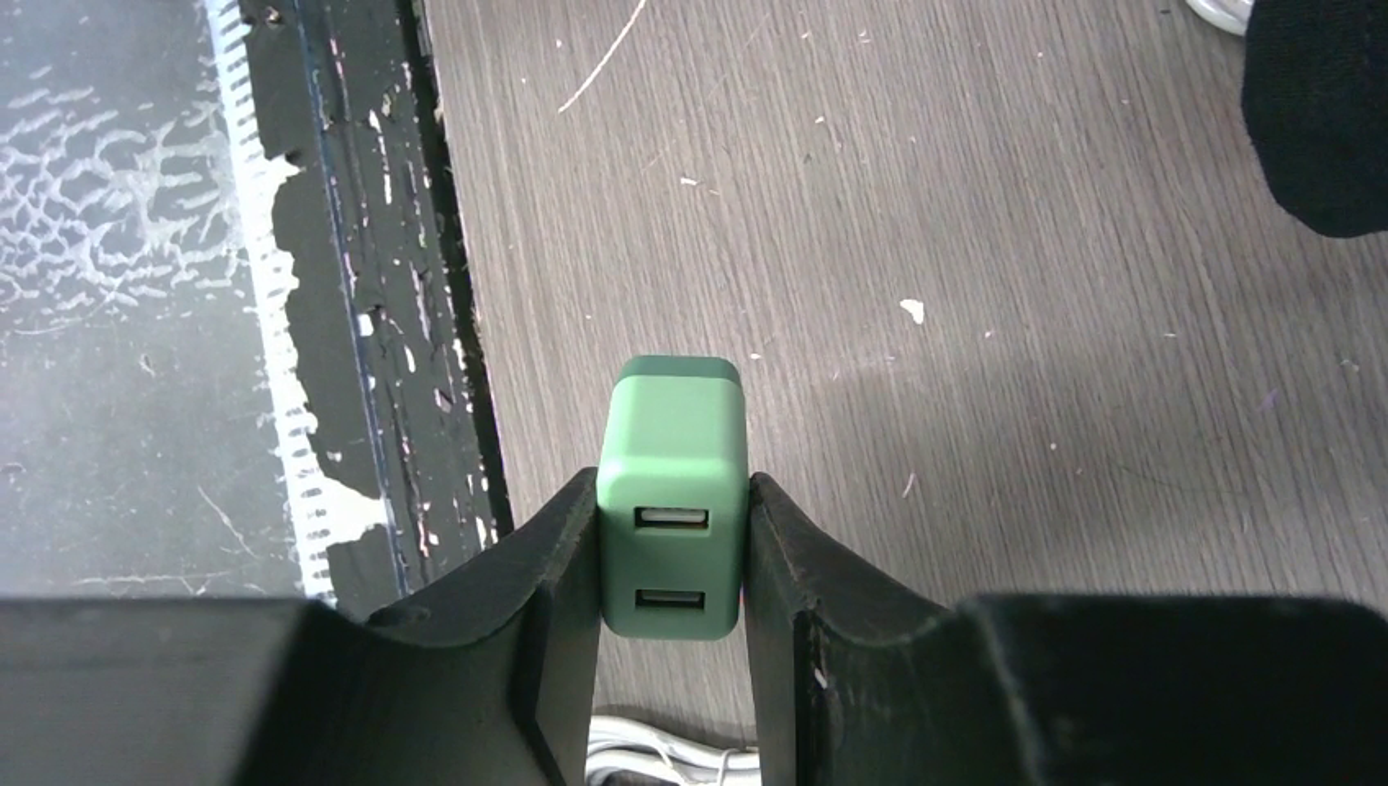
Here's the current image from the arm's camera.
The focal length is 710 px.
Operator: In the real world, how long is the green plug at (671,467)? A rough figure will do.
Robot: 0.05 metres
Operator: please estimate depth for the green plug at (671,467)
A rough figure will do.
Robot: 0.12 metres
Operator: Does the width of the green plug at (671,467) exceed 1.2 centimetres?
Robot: Yes
